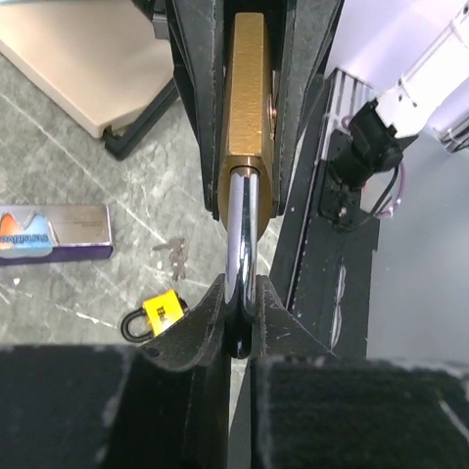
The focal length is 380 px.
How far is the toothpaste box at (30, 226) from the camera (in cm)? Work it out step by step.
Real size ≈ 5.6 cm
Opposite edges: (30, 206), (31, 263)
Size in the image = √((31 − 30)² + (263 − 206)²) = 57 px
Depth = focal length × real size ÷ size in the image = 380 × 5.6 ÷ 57 = 37.3 cm
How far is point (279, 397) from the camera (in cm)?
3.3
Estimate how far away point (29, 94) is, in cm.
47.4
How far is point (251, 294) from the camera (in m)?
0.11
